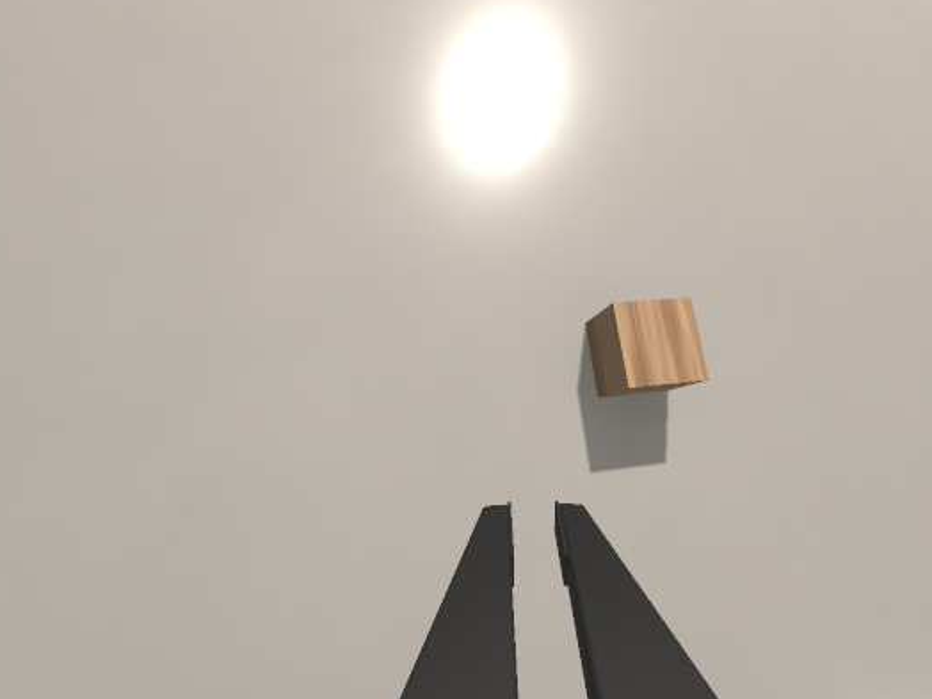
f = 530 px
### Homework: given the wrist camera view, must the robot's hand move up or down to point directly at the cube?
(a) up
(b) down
a

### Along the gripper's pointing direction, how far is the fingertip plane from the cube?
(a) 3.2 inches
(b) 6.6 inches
a

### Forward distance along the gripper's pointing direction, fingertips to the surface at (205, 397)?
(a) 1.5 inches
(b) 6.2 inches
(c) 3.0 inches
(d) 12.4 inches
c

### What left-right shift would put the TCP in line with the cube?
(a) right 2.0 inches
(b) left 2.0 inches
a

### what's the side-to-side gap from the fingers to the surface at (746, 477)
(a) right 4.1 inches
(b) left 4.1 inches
a

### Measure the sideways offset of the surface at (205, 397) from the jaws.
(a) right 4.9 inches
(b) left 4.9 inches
b

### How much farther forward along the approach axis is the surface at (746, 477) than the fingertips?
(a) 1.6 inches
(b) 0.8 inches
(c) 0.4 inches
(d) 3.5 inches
d

